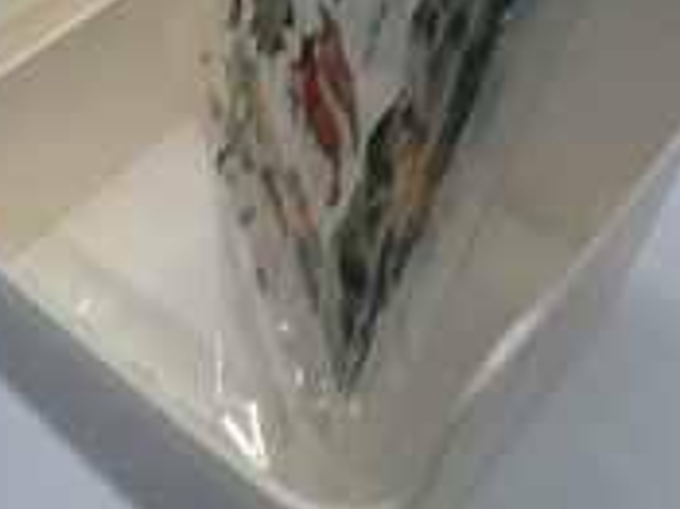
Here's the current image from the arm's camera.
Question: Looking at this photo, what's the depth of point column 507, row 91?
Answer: Estimated at 0.130 m.

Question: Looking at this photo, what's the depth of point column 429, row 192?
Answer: Estimated at 0.143 m.

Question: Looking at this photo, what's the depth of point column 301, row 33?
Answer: Estimated at 0.193 m.

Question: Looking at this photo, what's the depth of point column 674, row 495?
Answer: Estimated at 0.212 m.

